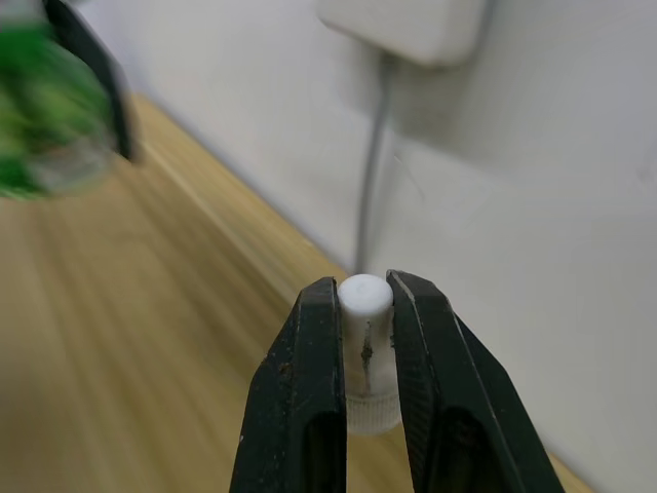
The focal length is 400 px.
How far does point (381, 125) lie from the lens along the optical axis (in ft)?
0.747

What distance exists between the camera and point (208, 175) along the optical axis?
0.391 meters

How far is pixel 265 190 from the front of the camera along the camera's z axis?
0.391 metres

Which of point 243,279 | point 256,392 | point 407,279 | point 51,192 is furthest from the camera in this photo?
point 243,279

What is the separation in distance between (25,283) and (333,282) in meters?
0.276

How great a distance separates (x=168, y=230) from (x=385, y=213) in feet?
0.591

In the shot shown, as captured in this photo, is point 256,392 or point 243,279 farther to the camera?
point 243,279

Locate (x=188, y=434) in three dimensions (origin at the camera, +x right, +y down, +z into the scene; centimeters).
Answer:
(-7.3, 9.8, 20.5)

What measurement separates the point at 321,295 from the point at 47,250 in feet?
0.982

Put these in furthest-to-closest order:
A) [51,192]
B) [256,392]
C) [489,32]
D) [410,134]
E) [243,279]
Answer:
1. [243,279]
2. [410,134]
3. [489,32]
4. [51,192]
5. [256,392]

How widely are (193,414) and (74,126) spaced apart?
0.160 m

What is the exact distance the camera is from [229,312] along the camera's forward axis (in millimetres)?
268

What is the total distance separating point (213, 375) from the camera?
232mm

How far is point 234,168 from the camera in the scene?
1.412 ft

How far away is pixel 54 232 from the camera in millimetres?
313

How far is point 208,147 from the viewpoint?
470 mm

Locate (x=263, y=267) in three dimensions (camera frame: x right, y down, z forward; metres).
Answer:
(-0.050, 0.016, 0.301)

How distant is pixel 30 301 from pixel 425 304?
0.282 m

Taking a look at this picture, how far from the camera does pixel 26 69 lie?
0.103 m

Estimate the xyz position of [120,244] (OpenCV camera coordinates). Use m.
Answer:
(-0.162, -0.001, 0.307)

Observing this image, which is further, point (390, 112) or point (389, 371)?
point (390, 112)

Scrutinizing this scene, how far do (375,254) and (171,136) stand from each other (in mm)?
293

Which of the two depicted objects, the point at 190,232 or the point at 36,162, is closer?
the point at 36,162
